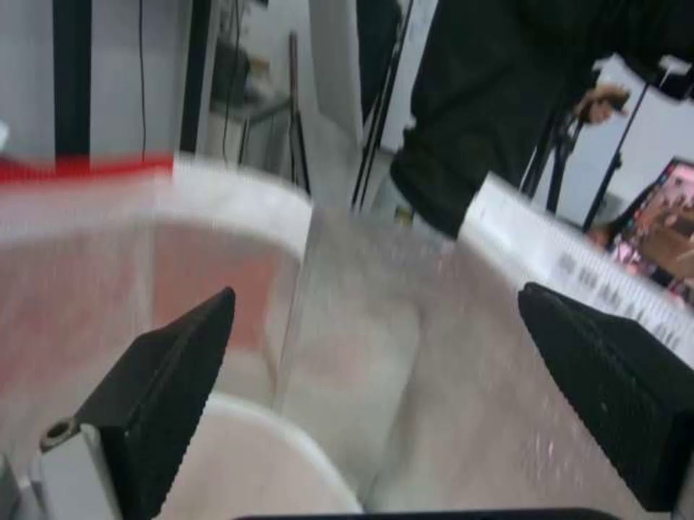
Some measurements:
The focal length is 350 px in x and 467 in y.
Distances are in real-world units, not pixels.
Please compute the straight-line distance between pixel (71, 24) and pixel (380, 115). Roughly is fine. Use a full sentence.
Answer:
From pixel (71, 24) to pixel (380, 115) it is 5 feet.
If I drew a straight line from pixel (296, 111) to pixel (389, 149), how long would it be? Roughly is fine. Use a full sentence.
Answer:
Taking depth into account, pixel (296, 111) and pixel (389, 149) are 2 feet apart.
I need to know which of pixel (389, 149) and pixel (380, 115) is farther from the camera. Use a full sentence.
Answer:
Given pixel (389, 149) and pixel (380, 115), the farther one from the lens is pixel (389, 149).
What's the camera depth reading for pixel (74, 100)? Roughly is fine. Use a full sentence.
Answer:
Pixel (74, 100) lies at roughly 2 feet from the camera.
